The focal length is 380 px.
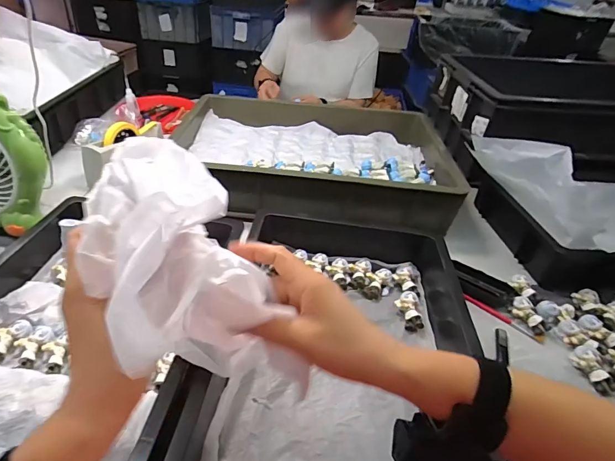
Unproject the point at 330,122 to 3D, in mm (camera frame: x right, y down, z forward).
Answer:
(60, -296, 1047)

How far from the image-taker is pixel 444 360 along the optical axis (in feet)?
0.93

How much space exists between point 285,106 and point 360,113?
0.663ft

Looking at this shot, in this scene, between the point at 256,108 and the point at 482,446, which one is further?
the point at 256,108

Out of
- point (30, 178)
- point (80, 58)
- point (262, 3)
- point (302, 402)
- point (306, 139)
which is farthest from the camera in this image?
point (262, 3)

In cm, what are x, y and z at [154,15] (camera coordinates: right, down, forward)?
(-80.5, -113.3, 192.5)

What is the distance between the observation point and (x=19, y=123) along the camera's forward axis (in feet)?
1.75

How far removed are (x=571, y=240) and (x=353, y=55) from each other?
84.5 centimetres

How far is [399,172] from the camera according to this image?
2.641ft

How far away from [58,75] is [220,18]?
106.6 cm

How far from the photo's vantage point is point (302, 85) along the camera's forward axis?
1263mm

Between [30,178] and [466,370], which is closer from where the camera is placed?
[466,370]

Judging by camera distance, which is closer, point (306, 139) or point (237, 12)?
point (306, 139)

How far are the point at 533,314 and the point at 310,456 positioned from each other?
389 mm

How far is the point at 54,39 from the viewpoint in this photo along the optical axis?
1.00 metres

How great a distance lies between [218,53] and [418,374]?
208.7cm

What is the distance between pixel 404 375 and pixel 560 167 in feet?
1.74

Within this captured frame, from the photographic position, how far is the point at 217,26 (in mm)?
1883

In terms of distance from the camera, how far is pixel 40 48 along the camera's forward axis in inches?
39.00

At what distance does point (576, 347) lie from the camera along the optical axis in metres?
0.55

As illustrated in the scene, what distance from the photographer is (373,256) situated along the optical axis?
0.68 m

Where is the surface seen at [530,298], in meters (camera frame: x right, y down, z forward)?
(0.335, 0.104, 0.616)

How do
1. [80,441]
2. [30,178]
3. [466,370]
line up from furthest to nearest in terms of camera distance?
[30,178], [466,370], [80,441]
